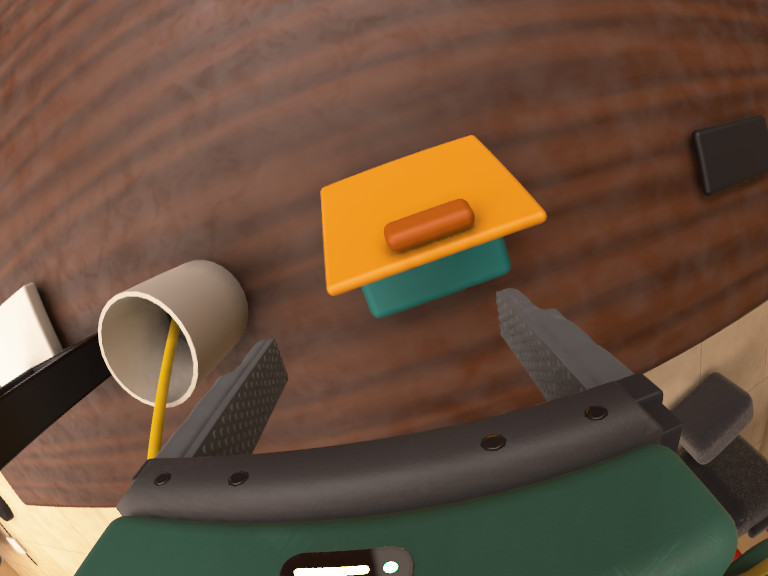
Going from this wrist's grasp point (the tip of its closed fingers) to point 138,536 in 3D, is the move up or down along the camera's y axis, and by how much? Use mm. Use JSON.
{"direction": "down", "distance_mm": 21}

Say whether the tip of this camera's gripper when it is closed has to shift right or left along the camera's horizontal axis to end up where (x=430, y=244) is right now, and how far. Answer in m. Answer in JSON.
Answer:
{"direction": "right", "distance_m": 0.023}

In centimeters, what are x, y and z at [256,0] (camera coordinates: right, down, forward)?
(-13.0, -29.4, 29.8)

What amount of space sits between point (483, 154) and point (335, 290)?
0.143 m

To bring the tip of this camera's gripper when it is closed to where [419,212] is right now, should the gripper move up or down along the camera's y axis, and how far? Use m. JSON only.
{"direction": "up", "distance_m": 0.066}

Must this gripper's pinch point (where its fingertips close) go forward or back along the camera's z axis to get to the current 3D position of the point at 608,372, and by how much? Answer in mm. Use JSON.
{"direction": "back", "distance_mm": 96}

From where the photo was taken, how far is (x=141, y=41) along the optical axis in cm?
30.4

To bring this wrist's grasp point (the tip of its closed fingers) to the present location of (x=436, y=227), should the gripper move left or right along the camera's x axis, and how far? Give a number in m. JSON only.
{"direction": "right", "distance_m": 0.025}

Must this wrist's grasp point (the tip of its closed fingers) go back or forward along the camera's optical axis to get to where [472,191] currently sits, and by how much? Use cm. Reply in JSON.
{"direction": "forward", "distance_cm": 4.1}

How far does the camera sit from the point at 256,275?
0.375 metres

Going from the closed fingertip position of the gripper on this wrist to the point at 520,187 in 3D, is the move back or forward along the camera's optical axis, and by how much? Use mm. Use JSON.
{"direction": "forward", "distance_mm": 30}

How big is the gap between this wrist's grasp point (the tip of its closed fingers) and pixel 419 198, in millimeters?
99

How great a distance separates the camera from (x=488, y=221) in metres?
0.202

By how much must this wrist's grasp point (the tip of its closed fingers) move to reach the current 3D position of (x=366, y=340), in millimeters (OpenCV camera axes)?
(-20, 30, 208)

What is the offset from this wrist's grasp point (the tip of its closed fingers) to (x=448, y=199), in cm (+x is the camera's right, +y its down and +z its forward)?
(3.7, -7.9, 4.2)

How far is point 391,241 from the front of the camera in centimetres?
19.9

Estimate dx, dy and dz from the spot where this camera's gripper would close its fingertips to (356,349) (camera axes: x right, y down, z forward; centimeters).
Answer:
(-3.1, 4.0, 21.1)

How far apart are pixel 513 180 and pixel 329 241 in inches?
4.76

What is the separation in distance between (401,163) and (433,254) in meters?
0.108

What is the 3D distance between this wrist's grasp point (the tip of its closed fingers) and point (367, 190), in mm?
123
